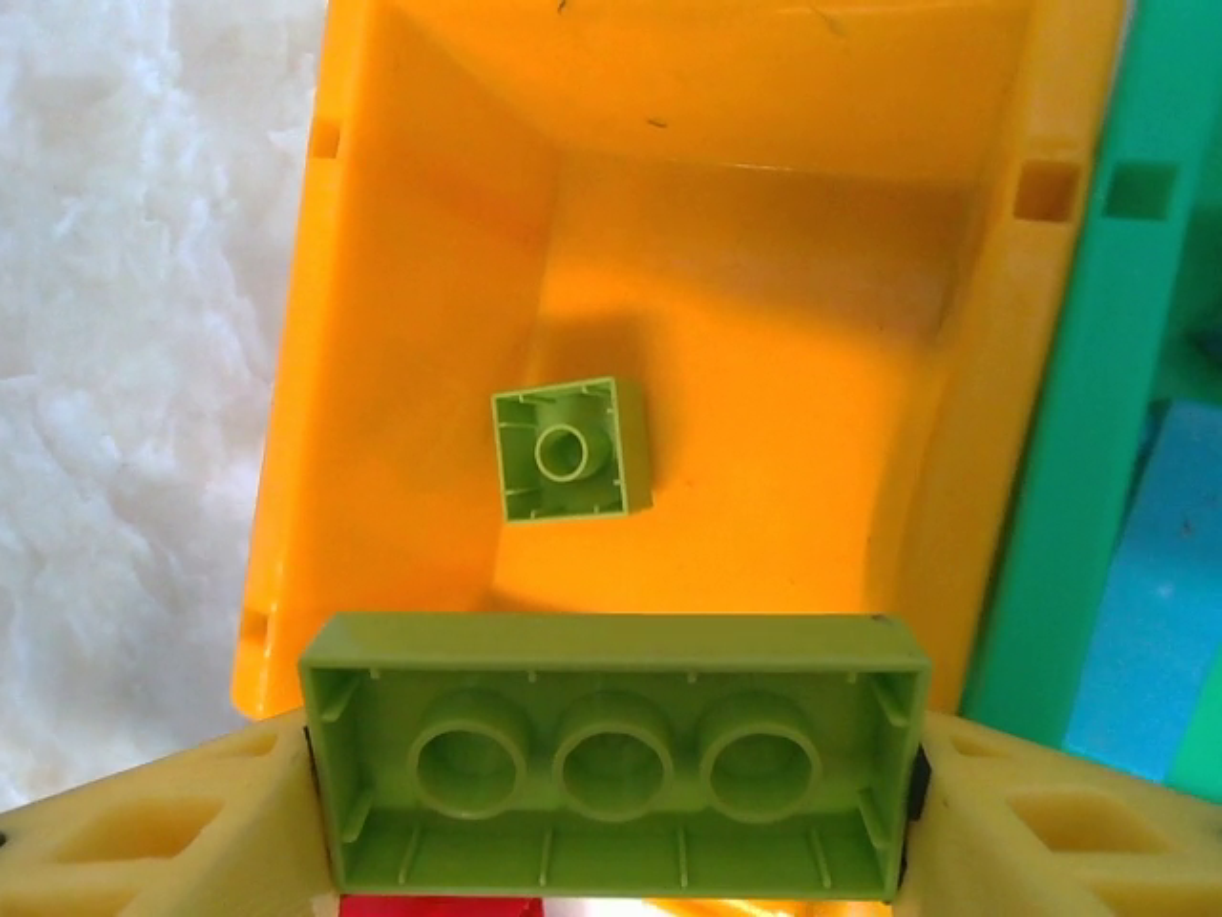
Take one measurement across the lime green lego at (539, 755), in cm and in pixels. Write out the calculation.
Real span ≈ 6.2 cm
Edges: (315, 754), (913, 757)
Span in the image = √((913 - 315)² + (757 - 754)²) = 598 px
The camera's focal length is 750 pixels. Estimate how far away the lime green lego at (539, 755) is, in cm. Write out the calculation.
Distance from the camera = focal length · real span / span in the image = 750 · 6.2 / 598 = 7.8 cm
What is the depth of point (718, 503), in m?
0.185
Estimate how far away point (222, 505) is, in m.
0.246
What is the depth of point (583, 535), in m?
0.198
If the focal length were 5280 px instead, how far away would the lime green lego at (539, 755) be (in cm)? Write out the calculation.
Distance from the camera = focal length · real span / span in the image = 5280 · 6.2 / 598 = 54.7 cm
